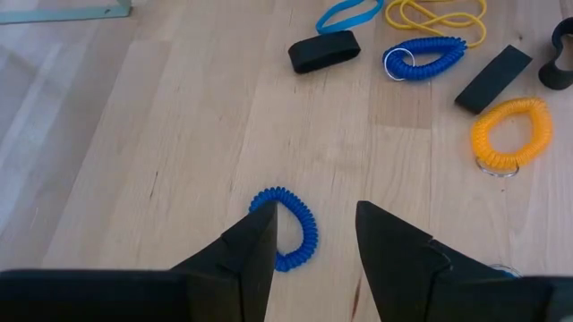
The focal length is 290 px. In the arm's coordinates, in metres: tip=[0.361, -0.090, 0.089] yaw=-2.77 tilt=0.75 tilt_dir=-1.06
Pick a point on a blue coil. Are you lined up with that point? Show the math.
Blue coil: at (289, 260)
Going straight down, the gripper lands at: (322, 244)
Offset right in the picture ≈ -0.021 m
Offset up in the picture ≈ -0.011 m
Picture right, in the arm's axes = (cos(yaw), sin(yaw)) = (cos(-2.77), sin(-2.77)) = (-0.932, -0.363)
Picture up, in the arm's axes = (-sin(yaw), cos(yaw)) = (0.363, -0.932)
Move = offset right × picture right + offset up × picture up = -0.021 × (-0.932, -0.363) + (-0.011) × (0.363, -0.932) = (0.016, 0.018) m
New position = tip + move = (0.361, -0.090) + (0.016, 0.018) = (0.377, -0.072) m
Length of the move = √(0.016² + 0.018²) = 0.024 m
Lined up (within 0.02 m)? 0.024 ≥ 0.02, so no
